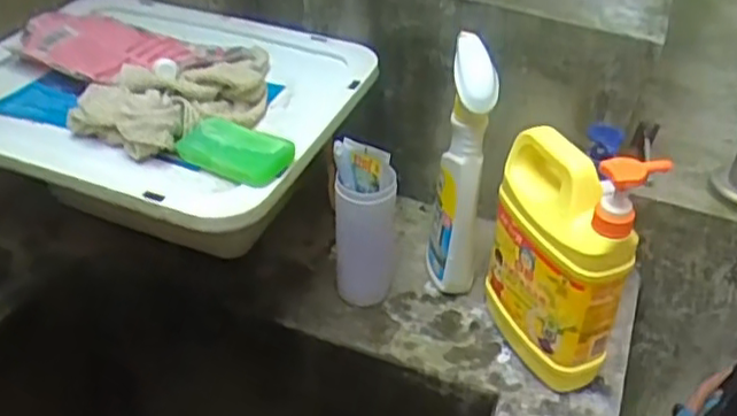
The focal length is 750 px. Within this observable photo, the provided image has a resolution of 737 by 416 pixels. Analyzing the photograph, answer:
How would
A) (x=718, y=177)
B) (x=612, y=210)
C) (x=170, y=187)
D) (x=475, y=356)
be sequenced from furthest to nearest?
(x=718, y=177) > (x=475, y=356) > (x=170, y=187) > (x=612, y=210)

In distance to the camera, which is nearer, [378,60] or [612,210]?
[612,210]

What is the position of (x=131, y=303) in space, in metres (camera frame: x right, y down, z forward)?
(-0.273, 0.110, 0.857)

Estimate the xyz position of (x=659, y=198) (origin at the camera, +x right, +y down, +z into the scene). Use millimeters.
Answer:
(322, -11, 824)

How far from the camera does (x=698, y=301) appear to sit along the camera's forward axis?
870mm

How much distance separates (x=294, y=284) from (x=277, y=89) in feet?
0.702

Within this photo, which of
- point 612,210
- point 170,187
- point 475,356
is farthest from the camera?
point 475,356

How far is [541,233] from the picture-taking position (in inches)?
25.46

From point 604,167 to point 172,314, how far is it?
1.656 ft

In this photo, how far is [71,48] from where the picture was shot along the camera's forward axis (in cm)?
79.8

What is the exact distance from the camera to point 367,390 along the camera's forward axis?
78.0cm

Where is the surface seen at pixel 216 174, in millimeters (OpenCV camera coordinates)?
(-134, -30, 657)

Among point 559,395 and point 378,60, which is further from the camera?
point 378,60

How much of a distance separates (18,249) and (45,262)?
4.8cm

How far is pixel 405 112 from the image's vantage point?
88.1 cm

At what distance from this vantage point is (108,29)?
0.835m

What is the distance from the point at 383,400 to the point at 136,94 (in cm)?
39.2

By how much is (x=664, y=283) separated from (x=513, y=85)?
0.987 feet

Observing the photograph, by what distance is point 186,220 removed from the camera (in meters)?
0.621

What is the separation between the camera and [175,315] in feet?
2.758

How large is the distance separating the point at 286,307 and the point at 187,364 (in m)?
0.174

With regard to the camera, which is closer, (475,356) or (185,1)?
(475,356)

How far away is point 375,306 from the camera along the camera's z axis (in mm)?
798
